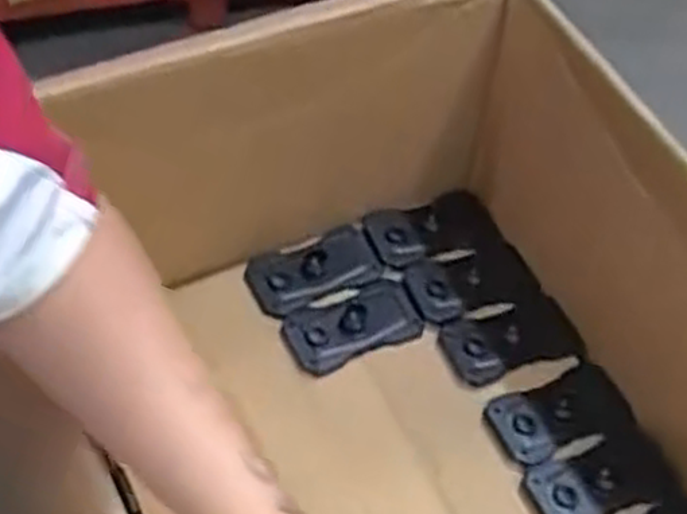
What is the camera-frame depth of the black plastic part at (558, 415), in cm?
74.2
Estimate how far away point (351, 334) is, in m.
0.75
